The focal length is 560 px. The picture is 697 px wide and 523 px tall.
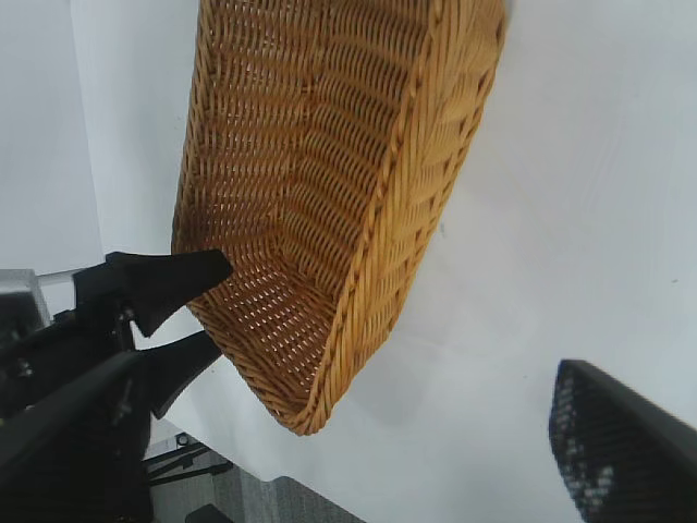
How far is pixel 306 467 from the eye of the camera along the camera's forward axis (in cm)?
48.8

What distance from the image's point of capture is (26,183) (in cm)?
81.9

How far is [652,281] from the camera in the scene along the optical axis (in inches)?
9.72

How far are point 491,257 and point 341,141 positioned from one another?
0.432 feet

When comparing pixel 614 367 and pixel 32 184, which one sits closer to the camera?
pixel 614 367

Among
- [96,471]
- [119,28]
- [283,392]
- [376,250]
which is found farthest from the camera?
[119,28]

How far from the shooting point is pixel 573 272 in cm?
27.3

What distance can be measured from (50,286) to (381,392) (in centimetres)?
70.2

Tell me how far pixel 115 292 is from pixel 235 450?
345mm

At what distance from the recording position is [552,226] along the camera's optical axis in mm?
276

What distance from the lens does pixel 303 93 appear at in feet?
1.254

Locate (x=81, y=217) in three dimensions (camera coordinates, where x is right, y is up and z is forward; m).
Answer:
(-0.401, 0.052, 0.875)

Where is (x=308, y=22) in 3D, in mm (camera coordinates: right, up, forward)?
(-20, 148, 361)

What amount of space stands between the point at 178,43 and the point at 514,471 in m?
0.492

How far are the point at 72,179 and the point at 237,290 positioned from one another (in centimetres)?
58.1

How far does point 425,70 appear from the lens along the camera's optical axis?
0.205 metres

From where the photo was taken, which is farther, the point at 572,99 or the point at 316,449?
the point at 316,449

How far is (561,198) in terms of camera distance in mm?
270

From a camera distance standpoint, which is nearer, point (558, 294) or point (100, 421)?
point (100, 421)

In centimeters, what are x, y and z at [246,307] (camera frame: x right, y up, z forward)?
(-6.4, -4.0, 38.3)

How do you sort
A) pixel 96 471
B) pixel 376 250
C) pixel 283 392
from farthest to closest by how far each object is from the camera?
pixel 283 392 > pixel 376 250 > pixel 96 471

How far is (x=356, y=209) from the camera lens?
0.371m

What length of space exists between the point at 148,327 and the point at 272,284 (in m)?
0.112
